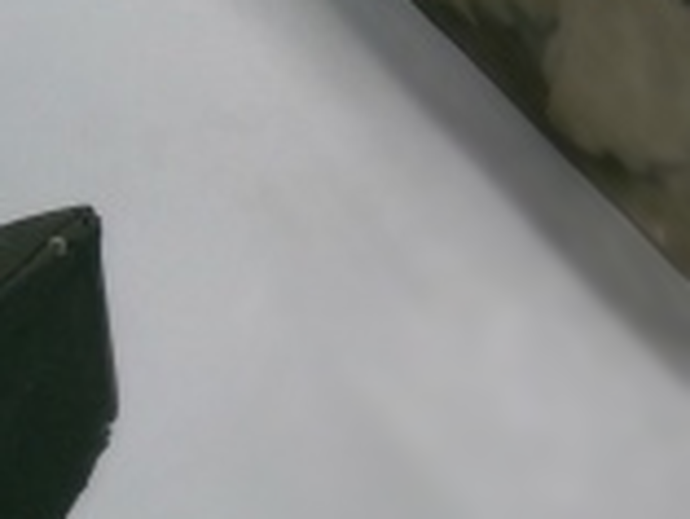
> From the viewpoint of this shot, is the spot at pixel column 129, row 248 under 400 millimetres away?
Yes
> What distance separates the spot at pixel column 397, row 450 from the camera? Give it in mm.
Roughly 210 millimetres
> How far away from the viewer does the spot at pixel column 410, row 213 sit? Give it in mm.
Roughly 237 millimetres
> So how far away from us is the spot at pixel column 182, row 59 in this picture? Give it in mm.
Roughly 263 millimetres
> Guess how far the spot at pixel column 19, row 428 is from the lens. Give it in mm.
Roughly 80 millimetres
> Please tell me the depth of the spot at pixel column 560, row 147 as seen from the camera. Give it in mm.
Roughly 240 millimetres
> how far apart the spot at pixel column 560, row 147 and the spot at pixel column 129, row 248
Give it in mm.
Roughly 109 millimetres
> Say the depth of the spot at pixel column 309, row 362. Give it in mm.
Roughly 221 millimetres
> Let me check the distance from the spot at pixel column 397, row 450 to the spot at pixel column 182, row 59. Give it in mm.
Roughly 122 millimetres
